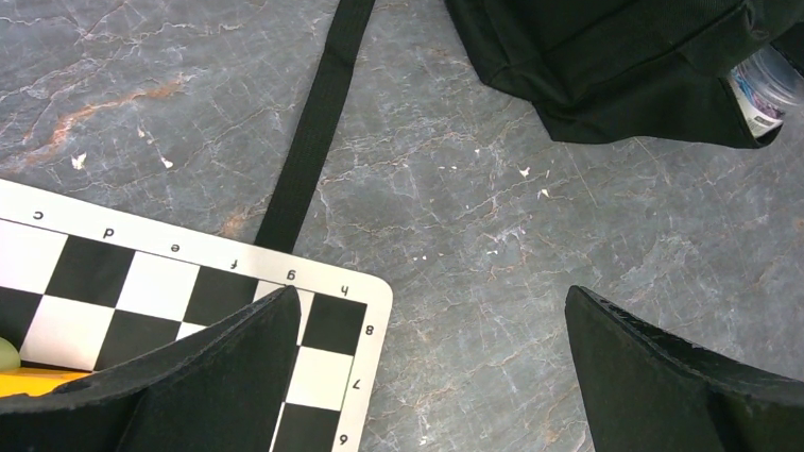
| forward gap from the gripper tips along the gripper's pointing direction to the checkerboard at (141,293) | 7.3 cm |
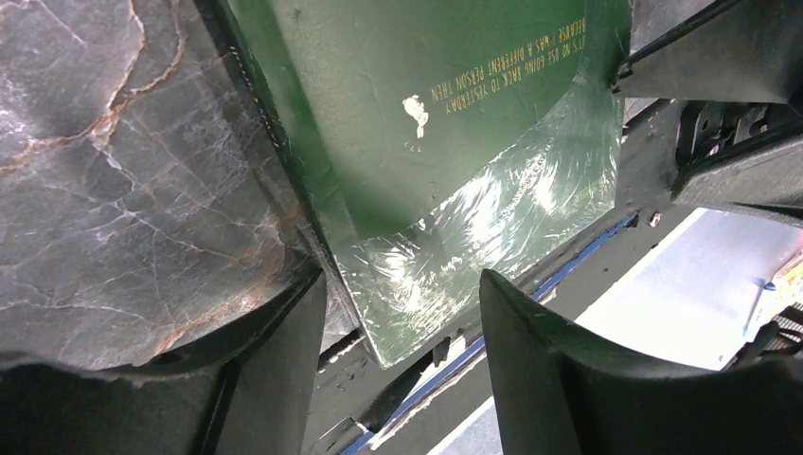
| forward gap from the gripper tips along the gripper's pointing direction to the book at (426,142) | 2.6 cm |
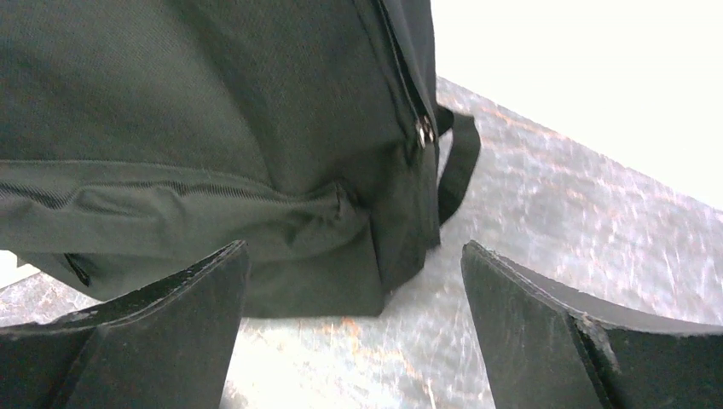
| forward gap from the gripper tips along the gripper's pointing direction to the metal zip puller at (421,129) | 5.3 cm |
